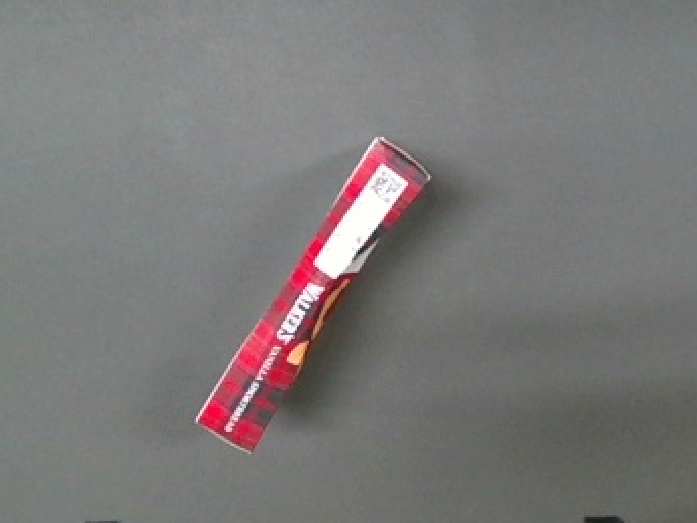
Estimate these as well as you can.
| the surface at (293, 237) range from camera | 562 millimetres |
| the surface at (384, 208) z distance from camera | 487 millimetres |
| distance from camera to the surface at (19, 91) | 561 millimetres |
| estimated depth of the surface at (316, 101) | 548 millimetres |
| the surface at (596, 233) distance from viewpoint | 549 millimetres |
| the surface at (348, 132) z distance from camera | 549 millimetres |
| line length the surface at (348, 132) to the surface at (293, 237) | 83 millimetres |
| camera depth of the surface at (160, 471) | 593 millimetres |
